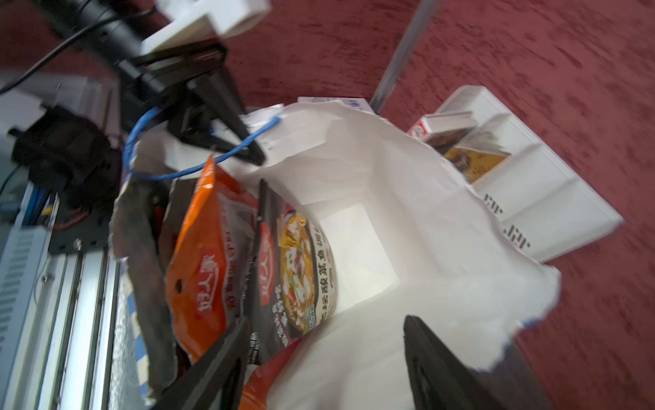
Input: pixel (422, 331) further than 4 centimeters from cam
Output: yes
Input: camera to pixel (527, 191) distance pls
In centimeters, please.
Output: 46.8 centimeters
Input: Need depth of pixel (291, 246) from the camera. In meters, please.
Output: 0.289 meters
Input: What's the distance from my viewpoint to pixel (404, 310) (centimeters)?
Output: 25.8 centimeters
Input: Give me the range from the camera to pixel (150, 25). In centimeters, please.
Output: 18.7 centimeters
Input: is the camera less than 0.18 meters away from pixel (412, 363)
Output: yes
